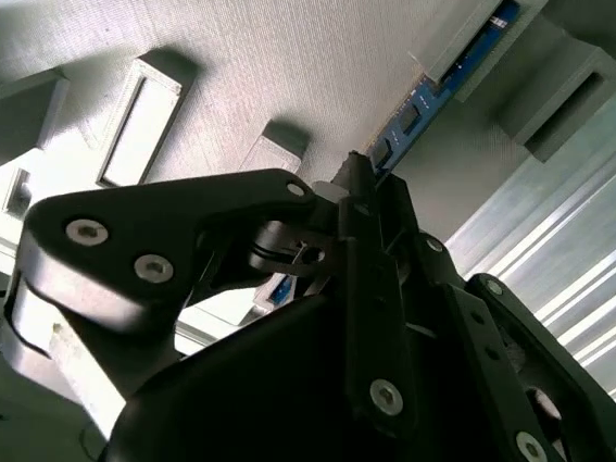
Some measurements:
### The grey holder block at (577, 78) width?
roughly 0.9 inches

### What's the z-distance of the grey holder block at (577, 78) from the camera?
roughly 5.0 inches

